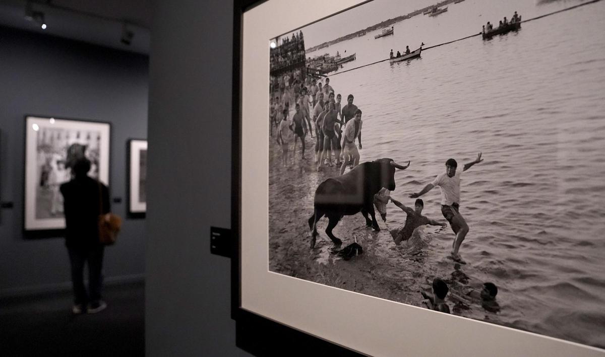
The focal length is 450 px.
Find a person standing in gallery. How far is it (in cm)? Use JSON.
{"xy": [85, 233], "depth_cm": 432.2}
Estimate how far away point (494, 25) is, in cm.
113.3
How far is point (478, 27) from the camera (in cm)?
115.3
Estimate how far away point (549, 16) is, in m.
1.077
